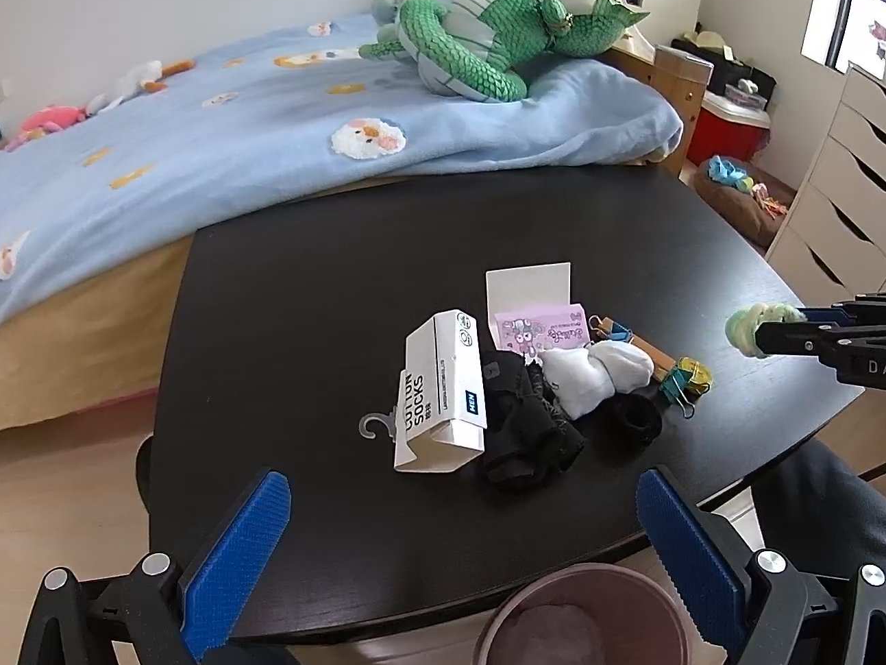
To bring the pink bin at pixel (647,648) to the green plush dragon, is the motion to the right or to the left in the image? Left.
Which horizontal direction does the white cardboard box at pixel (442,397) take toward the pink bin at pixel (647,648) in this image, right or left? Right.
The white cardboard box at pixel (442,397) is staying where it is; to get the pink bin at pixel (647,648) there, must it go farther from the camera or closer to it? Closer.
